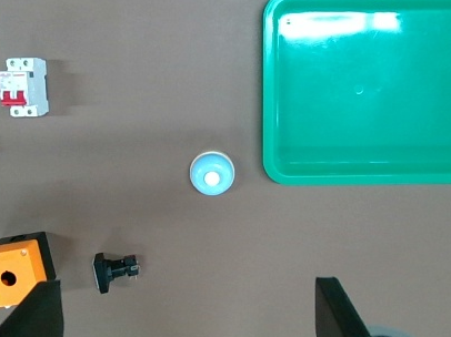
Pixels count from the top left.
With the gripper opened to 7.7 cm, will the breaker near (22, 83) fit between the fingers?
Yes.
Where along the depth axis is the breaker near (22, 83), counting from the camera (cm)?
Roughly 54 cm.
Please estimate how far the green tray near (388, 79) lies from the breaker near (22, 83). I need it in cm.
Roughly 49 cm.
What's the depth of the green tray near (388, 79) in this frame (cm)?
Roughly 60 cm.
